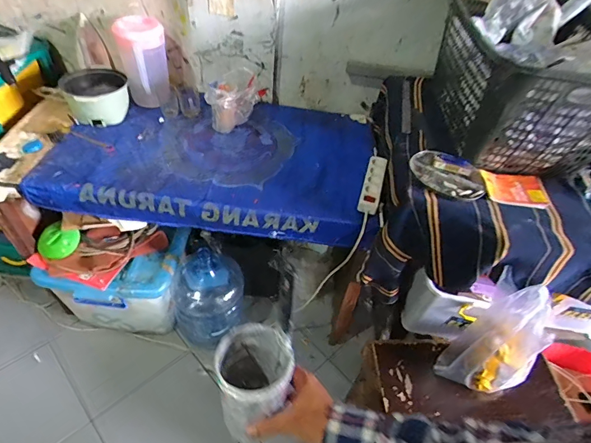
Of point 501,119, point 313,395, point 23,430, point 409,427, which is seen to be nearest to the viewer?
point 409,427

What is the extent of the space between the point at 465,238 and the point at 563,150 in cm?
35.9

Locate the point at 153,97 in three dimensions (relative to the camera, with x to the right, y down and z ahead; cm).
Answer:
(-52.0, -45.4, 139.1)

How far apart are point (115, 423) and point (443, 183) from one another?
1.51 meters

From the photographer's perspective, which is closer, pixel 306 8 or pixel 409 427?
pixel 409 427

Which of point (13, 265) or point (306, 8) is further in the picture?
point (13, 265)

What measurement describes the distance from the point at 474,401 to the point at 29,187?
57.35 inches

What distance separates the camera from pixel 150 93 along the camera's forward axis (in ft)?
4.45

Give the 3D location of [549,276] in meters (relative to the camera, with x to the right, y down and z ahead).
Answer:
(0.679, 0.145, 1.018)

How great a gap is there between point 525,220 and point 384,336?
2.355 feet

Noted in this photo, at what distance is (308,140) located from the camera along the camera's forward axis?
136.3 centimetres

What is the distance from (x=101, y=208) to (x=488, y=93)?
44.19 inches

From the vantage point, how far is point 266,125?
1412 millimetres

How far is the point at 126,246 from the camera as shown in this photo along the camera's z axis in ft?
4.68

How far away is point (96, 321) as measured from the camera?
5.369ft

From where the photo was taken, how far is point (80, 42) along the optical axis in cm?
138.3

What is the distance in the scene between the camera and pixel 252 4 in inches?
51.61

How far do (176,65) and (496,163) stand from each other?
1.22m

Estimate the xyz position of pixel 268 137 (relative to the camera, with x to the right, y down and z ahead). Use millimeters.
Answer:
(-99, -305, 1375)

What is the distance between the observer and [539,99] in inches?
35.16

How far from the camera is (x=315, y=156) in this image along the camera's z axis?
131.3cm

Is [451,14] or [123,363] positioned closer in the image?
[451,14]

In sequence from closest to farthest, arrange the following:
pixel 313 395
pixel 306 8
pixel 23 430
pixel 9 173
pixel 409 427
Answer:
pixel 409 427
pixel 313 395
pixel 9 173
pixel 306 8
pixel 23 430
